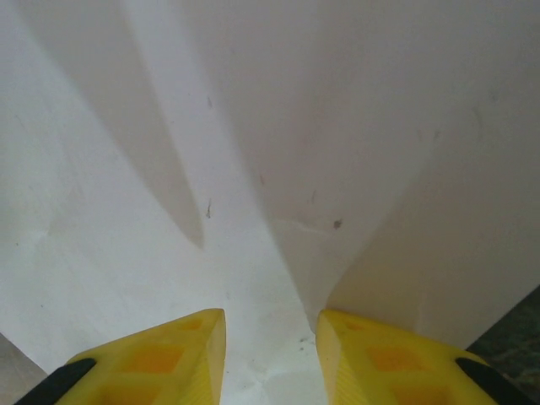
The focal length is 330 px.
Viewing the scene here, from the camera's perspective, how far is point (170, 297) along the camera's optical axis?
0.119m

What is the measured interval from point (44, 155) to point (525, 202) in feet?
0.493

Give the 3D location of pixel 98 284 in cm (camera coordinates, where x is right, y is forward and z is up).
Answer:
(-7.5, 14.1, -3.7)

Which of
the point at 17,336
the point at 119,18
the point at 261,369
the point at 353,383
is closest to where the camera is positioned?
the point at 353,383

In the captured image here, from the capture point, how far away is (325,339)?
86 mm

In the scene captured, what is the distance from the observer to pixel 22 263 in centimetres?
17.1

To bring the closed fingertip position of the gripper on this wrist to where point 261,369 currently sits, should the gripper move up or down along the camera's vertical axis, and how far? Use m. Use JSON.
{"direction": "down", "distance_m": 0.021}

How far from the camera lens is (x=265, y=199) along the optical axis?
0.085m

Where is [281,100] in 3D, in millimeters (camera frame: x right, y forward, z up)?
(2, 74, 22)

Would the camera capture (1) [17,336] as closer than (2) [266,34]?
No

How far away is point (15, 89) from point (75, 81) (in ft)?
0.119

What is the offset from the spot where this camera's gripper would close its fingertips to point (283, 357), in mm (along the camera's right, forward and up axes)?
(3, 9, -14)

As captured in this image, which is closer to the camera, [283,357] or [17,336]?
[283,357]

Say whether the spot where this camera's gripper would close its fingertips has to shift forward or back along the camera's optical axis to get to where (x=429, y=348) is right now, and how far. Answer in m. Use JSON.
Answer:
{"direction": "back", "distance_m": 0.026}

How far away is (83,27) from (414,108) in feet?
0.308

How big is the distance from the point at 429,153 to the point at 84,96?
0.333 ft

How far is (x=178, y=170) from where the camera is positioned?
0.314ft

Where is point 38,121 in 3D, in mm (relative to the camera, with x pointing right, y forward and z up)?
(-87, 120, 29)

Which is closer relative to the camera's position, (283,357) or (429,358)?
(429,358)

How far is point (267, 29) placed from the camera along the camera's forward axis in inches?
2.74

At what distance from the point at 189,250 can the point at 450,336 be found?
75 mm

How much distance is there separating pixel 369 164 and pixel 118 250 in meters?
0.100

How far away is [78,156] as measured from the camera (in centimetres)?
11.6

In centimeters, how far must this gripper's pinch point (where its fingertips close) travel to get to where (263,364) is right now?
2.4

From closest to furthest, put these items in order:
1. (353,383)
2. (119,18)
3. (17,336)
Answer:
(353,383), (119,18), (17,336)

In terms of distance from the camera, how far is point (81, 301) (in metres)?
0.154

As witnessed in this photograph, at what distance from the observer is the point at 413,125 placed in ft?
0.205
